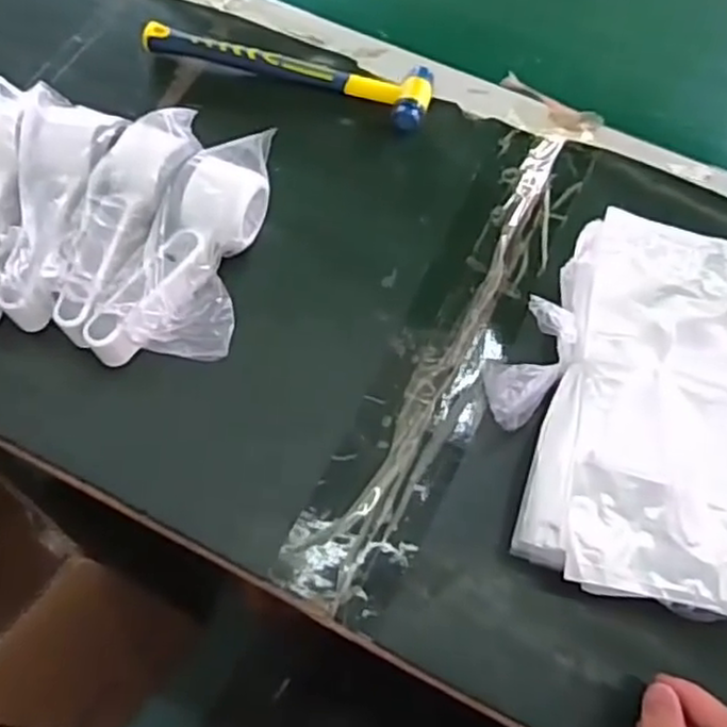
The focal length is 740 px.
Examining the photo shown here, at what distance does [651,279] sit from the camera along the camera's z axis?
1.539 ft

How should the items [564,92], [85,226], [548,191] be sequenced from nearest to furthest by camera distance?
[85,226]
[548,191]
[564,92]

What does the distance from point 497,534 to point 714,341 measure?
18.4 centimetres

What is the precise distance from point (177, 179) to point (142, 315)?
0.341ft

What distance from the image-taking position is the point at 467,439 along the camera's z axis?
48.8cm

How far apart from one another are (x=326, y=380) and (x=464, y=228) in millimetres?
164

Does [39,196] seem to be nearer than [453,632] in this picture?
No

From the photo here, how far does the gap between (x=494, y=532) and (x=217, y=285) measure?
0.254 meters

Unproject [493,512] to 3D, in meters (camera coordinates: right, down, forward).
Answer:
(0.083, 0.095, 0.475)

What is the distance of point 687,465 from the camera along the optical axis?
0.429m

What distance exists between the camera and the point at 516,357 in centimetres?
50.9

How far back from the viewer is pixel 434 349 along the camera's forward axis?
518mm

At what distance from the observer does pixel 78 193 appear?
0.502 meters

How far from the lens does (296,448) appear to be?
49.0cm

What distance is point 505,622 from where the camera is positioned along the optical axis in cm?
44.6

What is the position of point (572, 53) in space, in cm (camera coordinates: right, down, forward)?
(18.5, -27.5, 64.7)

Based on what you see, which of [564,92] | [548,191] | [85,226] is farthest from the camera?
[564,92]

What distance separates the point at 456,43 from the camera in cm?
67.5

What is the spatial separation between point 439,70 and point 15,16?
0.376 metres

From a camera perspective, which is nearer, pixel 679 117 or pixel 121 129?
pixel 121 129

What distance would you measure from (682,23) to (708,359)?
335mm

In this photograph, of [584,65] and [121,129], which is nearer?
[121,129]

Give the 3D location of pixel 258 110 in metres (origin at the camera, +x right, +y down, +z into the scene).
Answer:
(-0.087, -0.208, 0.595)
